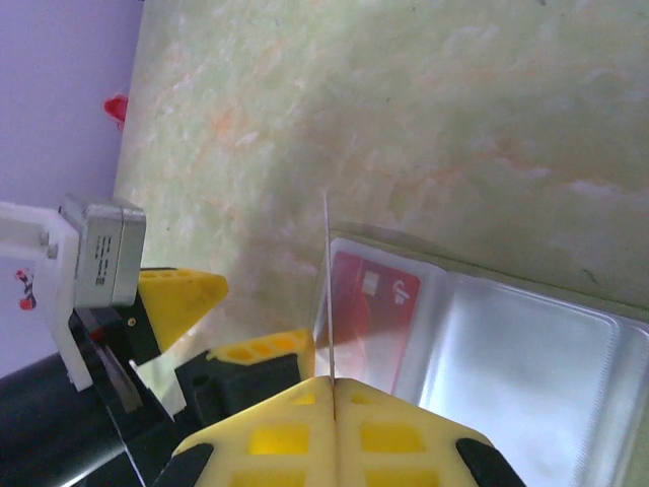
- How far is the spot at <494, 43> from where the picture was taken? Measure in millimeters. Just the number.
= 174
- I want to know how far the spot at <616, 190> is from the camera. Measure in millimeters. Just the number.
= 138
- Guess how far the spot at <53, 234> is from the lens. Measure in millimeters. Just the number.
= 151
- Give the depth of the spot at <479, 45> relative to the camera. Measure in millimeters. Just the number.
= 179
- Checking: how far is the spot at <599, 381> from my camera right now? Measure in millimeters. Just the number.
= 136
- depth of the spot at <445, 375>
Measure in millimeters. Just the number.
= 177
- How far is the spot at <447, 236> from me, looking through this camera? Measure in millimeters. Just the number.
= 182
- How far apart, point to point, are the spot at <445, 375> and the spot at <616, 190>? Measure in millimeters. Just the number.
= 100
